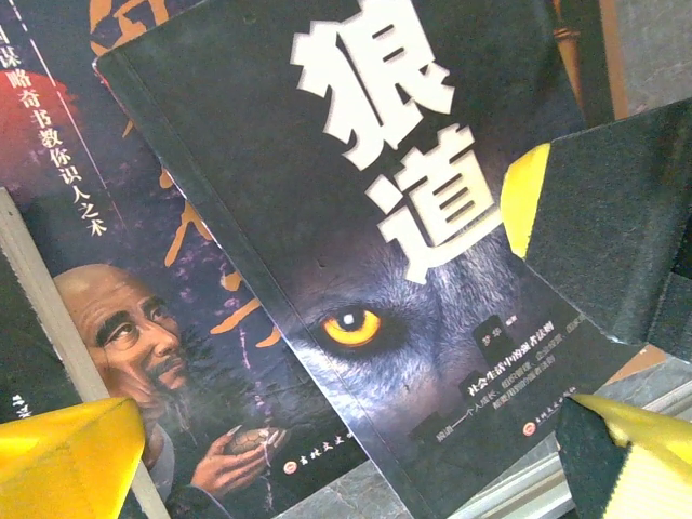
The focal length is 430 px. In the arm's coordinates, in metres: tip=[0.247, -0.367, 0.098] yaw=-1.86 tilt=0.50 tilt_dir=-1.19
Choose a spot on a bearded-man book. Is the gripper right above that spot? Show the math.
Bearded-man book: pixel (141, 324)
Spot straight below the gripper: (279, 337)
Offset right in the picture ≈ -0.044 m
Offset up in the picture ≈ 0.008 m
Picture right, in the arm's axes = (cos(yaw), sin(yaw)) = (cos(-1.86), sin(-1.86)) = (-0.285, -0.958)
Picture up, in the arm's axes = (-sin(yaw), cos(yaw)) = (0.958, -0.285)
Move = offset right × picture right + offset up × picture up = -0.044 × (-0.285, -0.958) + 0.008 × (0.958, -0.285) = (0.020, 0.040) m
Target = tip + move = (0.247, -0.367) + (0.020, 0.040) = (0.267, -0.327) m
Length of the move = √(0.020² + 0.040²) = 0.045 m
Lined up (within 0.02 m)? 0.045 ≥ 0.02, so no
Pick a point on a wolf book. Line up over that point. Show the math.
Wolf book: pixel (357, 249)
Spot straight below the gripper: (279, 337)
Offset right in the picture ≈ 0.029 m
Offset up in the picture ≈ 0.029 m
Picture right, in the arm's axes = (cos(yaw), sin(yaw)) = (cos(-1.86), sin(-1.86)) = (-0.285, -0.958)
Picture up, in the arm's axes = (-sin(yaw), cos(yaw)) = (0.958, -0.285)
Move = offset right × picture right + offset up × picture up = 0.029 × (-0.285, -0.958) + 0.029 × (0.958, -0.285) = (0.020, -0.036) m
Target = tip + move = (0.247, -0.367) + (0.020, -0.036) = (0.267, -0.403) m
Length of the move = √(0.020² + (-0.036)²) = 0.041 m
Lined up before moving (within 0.02 m)? 0.041 ≥ 0.02, so no
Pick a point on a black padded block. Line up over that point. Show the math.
Black padded block: pixel (606, 217)
Spot straight below the gripper: (279, 337)
Offset right in the picture ≈ 0.068 m
Offset up in the picture ≈ 0.042 m
Picture right, in the arm's axes = (cos(yaw), sin(yaw)) = (cos(-1.86), sin(-1.86)) = (-0.285, -0.958)
Picture up, in the arm's axes = (-sin(yaw), cos(yaw)) = (0.958, -0.285)
Move = offset right × picture right + offset up × picture up = 0.068 × (-0.285, -0.958) + 0.042 × (0.958, -0.285) = (0.021, -0.077) m
Target = tip + move = (0.247, -0.367) + (0.021, -0.077) = (0.268, -0.444) m
Length of the move = √(0.021² + (-0.077)²) = 0.080 m
Lined up before moving (within 0.02 m)? 0.080 ≥ 0.02, so no
